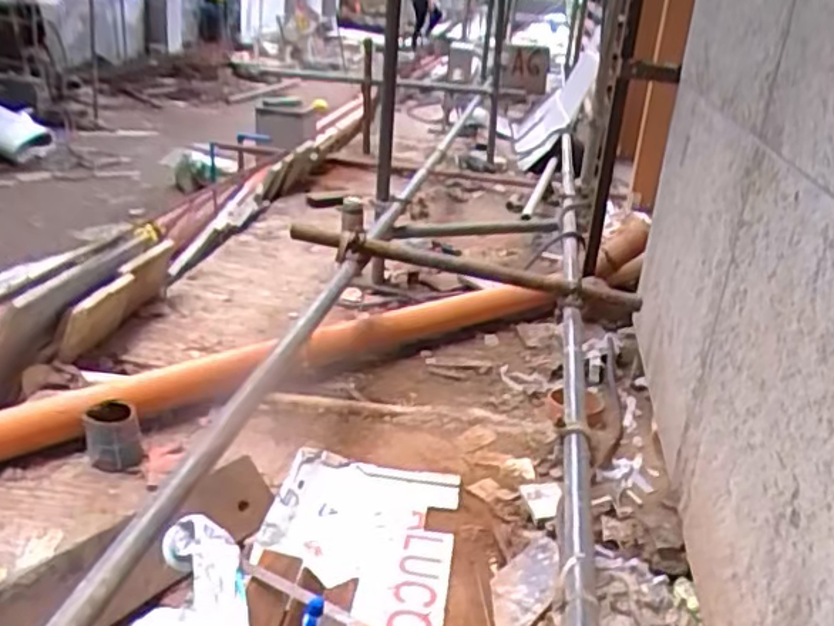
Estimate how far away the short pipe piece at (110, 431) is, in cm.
174.1
